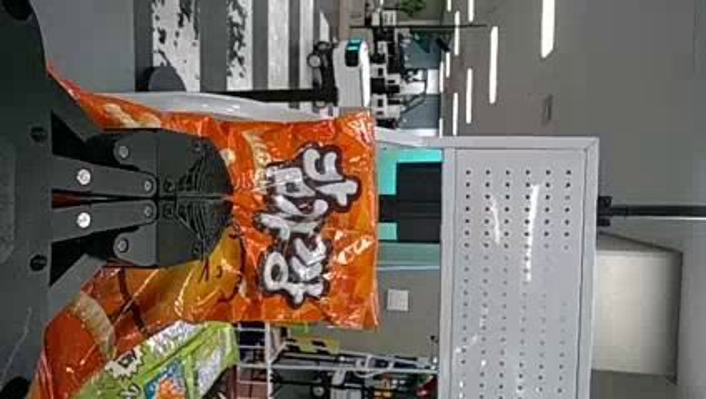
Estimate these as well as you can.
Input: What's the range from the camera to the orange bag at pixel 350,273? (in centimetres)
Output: 26.3 centimeters
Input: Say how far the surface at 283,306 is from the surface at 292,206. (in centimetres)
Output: 7.2 centimeters
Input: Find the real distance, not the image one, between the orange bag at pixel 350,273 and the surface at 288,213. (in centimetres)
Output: 6.3 centimeters
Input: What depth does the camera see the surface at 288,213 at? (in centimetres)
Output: 25.2 centimeters
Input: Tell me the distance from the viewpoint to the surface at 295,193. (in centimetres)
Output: 25.2 centimeters
